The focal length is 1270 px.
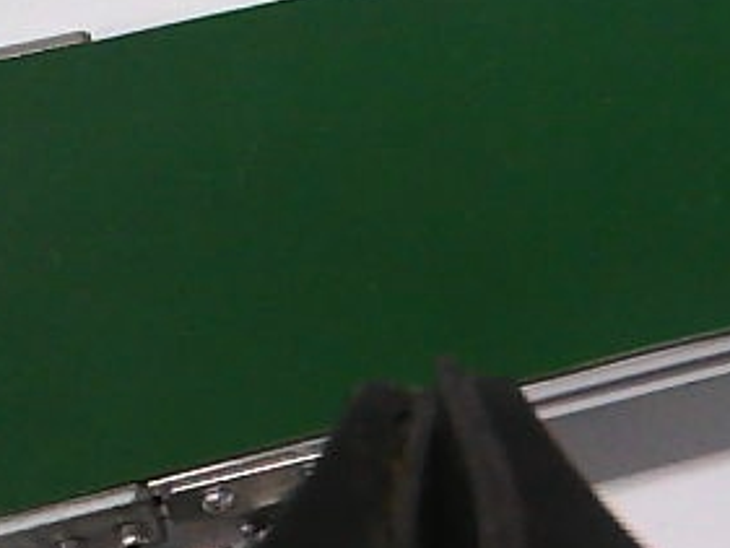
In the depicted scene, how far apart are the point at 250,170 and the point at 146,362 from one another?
0.211ft

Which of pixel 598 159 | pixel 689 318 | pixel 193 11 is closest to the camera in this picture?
pixel 689 318

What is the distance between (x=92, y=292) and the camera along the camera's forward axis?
1.131 feet

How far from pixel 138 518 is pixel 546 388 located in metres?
0.10

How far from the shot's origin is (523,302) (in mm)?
330

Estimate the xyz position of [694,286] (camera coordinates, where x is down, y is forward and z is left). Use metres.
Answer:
(0.003, 0.326, -0.085)

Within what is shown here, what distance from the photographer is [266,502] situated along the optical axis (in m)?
0.33

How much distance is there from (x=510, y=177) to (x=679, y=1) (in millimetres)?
84

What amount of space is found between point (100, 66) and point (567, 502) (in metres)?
0.32

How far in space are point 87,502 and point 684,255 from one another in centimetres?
16.2

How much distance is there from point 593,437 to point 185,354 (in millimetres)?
118

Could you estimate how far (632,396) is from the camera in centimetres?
32.8

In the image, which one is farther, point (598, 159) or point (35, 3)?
point (35, 3)

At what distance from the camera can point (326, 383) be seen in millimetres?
323

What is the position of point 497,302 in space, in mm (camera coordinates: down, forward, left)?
(7, 331, -34)

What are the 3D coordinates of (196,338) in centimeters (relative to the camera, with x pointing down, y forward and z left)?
(1.7, 33.4, 4.3)

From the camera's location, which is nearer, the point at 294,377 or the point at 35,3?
the point at 294,377

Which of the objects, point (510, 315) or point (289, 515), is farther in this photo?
point (510, 315)

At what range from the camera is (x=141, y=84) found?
0.38 metres

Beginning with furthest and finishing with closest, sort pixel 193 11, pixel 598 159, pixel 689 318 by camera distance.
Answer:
pixel 193 11 → pixel 598 159 → pixel 689 318

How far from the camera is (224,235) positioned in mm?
351

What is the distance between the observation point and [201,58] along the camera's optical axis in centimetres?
38.6

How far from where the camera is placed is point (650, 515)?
36.6 centimetres
